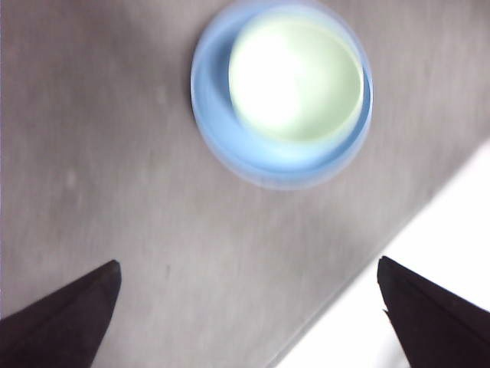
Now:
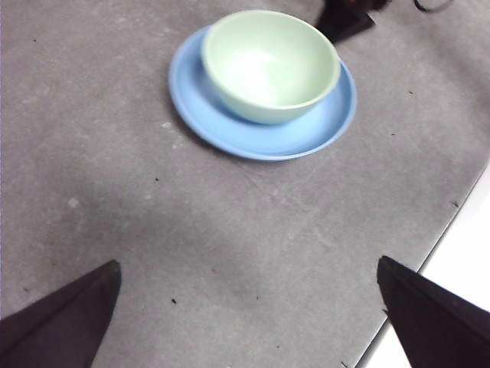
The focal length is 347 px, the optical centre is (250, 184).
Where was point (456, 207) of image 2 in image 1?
[429, 197]
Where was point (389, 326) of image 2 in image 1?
[342, 298]
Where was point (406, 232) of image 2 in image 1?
[377, 220]
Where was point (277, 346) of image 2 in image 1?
[250, 310]
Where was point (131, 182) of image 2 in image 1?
[125, 159]
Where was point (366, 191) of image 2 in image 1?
[351, 178]
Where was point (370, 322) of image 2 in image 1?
[327, 294]
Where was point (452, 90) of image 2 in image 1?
[470, 64]
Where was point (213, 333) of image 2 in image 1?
[199, 299]
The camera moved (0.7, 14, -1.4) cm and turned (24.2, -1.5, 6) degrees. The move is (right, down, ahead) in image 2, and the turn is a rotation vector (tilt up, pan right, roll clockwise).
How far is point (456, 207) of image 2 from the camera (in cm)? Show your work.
In image 1: (429, 197)
Lens distortion: small
Corrected for the turn = (429, 197) rotated by (-24.2, 1.5, -6) degrees = (469, 334)
Shift in y = 334 - 207 = 127 px
Pixels from centre = 334 - 184 = 150 px
Depth = (focal length · move down - pixels from centre · move ahead) / shift = (347 · 14 - 150 · (-1.4)) / 127 = (4858 - (-210)) / 127 = 5068 / 127 = 39.9 cm
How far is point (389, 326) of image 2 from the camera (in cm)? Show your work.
In image 1: (342, 298)
Lens distortion: small
Corrected for the turn = (342, 298) rotated by (-24.2, 1.5, -6) degrees = (403, 487)
Shift in y = 487 - 326 = 161 px
Pixels from centre = 487 - 184 = 303 px
Depth = (focal length · move down - pixels from centre · move ahead) / shift = (347 · 14 - 303 · (-1.4)) / 161 = (4858 - (-424.2)) / 161 = 5282.2 / 161 = 32.8 cm
